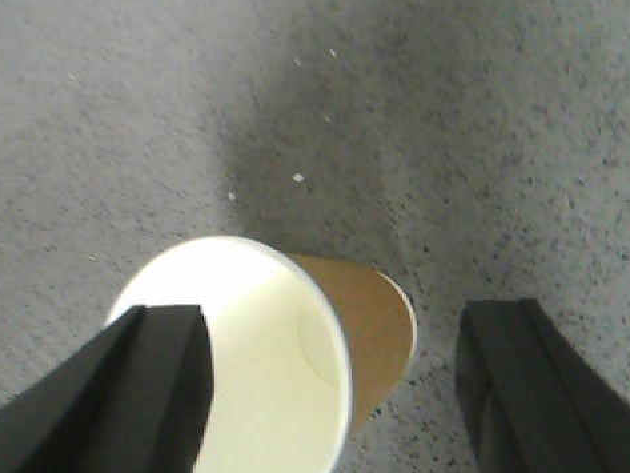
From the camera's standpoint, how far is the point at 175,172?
0.38 meters

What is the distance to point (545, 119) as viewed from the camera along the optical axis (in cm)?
29.2

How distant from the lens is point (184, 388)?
9.6 cm

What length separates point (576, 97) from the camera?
288 mm

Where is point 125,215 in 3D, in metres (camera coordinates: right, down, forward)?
(-0.110, -0.013, 0.387)

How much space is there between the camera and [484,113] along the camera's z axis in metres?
0.30

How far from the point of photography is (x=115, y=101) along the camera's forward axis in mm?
395

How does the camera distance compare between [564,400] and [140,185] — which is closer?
[564,400]

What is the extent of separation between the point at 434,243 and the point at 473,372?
21.0cm

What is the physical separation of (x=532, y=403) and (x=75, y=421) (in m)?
0.06

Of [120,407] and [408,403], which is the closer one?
[120,407]

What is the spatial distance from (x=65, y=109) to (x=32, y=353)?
0.15 metres

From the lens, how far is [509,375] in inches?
3.59

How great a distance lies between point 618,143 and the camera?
0.28m

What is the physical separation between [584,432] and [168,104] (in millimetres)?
337

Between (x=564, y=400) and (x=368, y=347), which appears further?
(x=368, y=347)

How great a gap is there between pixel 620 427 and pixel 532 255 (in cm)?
22.0

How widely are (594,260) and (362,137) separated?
0.12 m

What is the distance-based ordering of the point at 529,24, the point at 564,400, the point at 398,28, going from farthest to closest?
the point at 398,28 > the point at 529,24 > the point at 564,400

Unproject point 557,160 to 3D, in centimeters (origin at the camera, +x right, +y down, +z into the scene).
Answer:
(10.7, -3.4, 28.9)

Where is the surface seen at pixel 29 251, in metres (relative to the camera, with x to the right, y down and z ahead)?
(-0.175, 0.009, 0.415)

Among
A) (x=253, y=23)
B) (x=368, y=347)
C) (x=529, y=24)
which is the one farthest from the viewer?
(x=253, y=23)

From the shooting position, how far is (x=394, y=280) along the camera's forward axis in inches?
12.44
